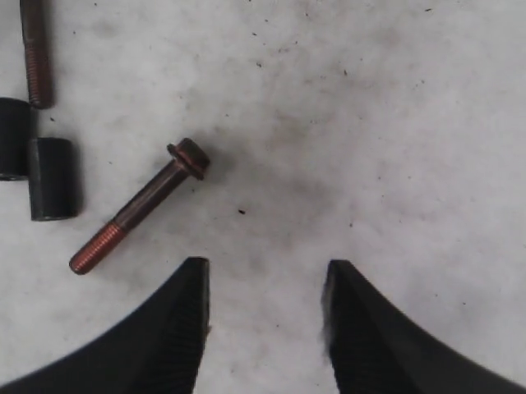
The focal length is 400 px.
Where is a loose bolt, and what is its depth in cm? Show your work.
Pixel: (144, 204)
Opposite edges: (89, 239), (201, 149)
Size in pixels = sqrt((201 - 89)^2 + (239 - 149)^2) = 144 px
Physical size: about 6.2 cm
Distance = focal length * physical size / size in pixels = 400 * 6.2 / 144 = 17.2 cm
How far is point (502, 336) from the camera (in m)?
0.170
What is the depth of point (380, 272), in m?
0.176
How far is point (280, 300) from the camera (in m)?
0.177
